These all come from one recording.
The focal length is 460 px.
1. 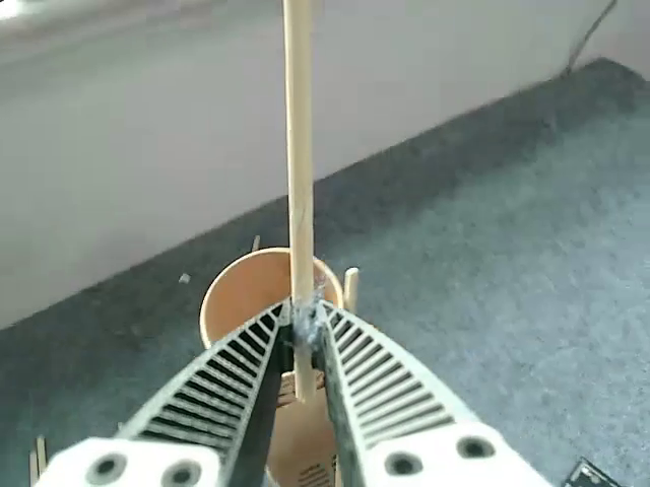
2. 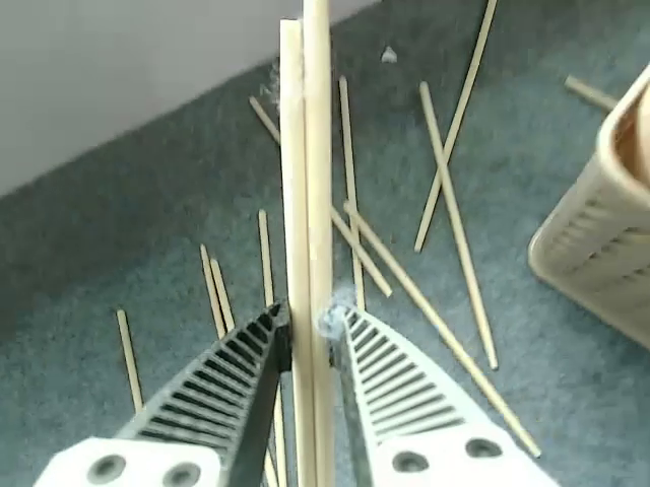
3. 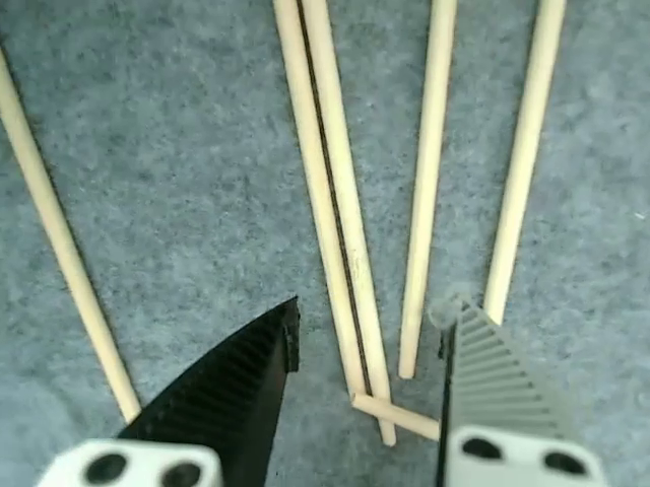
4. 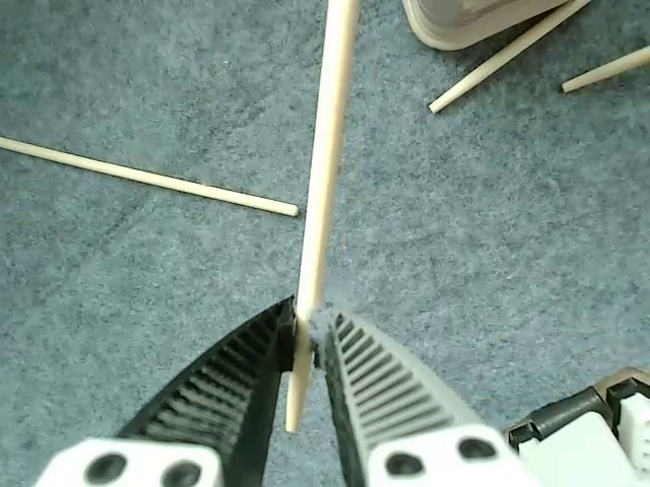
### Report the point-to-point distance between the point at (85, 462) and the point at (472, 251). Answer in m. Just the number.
0.187

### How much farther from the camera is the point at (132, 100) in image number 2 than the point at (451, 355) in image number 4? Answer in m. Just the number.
0.134

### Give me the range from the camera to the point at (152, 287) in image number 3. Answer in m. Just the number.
0.138

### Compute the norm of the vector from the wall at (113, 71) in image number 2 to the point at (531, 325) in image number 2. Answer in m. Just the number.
0.337

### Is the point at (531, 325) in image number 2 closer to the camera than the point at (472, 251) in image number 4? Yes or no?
No

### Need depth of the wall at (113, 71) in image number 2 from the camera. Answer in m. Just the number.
0.338

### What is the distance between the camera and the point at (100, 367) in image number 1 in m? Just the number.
0.433

